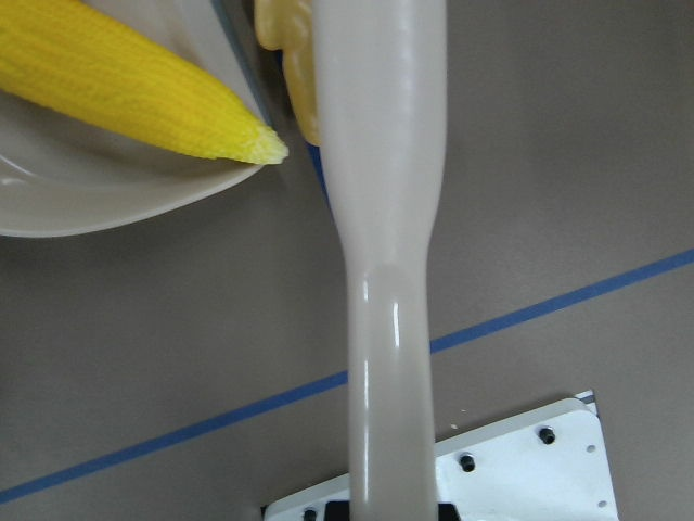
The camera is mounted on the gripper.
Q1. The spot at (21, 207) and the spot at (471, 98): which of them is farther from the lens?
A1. The spot at (471, 98).

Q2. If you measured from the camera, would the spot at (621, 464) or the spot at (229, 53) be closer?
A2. The spot at (229, 53).

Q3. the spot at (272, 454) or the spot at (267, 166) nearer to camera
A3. The spot at (267, 166).

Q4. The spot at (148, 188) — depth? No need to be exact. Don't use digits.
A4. Twenty-seven centimetres.

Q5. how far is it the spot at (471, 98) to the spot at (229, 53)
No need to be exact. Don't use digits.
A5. Thirteen centimetres.

